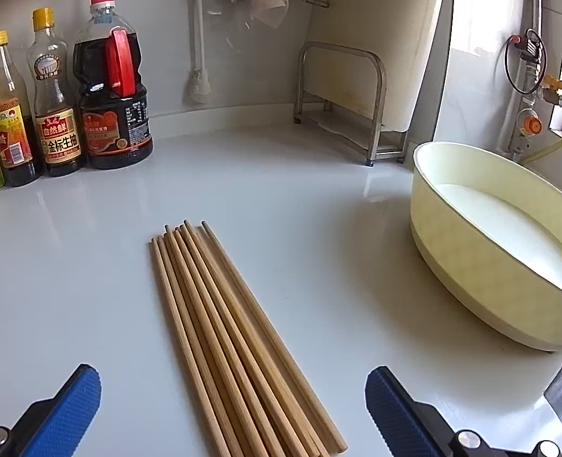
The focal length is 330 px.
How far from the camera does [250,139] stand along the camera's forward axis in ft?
1.770

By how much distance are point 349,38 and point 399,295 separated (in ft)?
1.353

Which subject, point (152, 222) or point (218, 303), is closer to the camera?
point (218, 303)

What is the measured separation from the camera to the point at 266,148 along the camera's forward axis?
1.675ft

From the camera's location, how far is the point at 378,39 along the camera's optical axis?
0.415 meters

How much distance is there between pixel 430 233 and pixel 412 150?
27.7cm

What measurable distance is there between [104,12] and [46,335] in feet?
1.353

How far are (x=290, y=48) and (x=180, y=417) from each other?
1.997 ft

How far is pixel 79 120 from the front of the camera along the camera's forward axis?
0.405 m

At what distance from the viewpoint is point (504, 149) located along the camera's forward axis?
1.957 feet

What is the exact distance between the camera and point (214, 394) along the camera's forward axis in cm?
17.5

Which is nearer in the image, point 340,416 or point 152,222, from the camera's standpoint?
point 340,416

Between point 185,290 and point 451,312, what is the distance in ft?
0.744

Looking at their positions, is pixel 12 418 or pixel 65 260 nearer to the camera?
pixel 12 418

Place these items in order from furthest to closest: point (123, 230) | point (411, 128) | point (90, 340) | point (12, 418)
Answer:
point (411, 128) → point (123, 230) → point (90, 340) → point (12, 418)

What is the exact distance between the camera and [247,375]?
18.9cm

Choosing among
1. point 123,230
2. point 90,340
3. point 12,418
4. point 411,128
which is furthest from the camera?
point 411,128

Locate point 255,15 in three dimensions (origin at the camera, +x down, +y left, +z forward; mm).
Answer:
(-341, 26, 446)

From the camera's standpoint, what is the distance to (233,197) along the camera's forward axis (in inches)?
14.79

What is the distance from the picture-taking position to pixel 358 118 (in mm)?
578

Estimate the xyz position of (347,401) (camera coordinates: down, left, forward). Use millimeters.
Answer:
(107, -45, 185)

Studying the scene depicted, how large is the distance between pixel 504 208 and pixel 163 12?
1.909 ft

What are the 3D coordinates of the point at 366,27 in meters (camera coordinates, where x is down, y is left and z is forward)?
(-0.312, -0.141, 0.431)
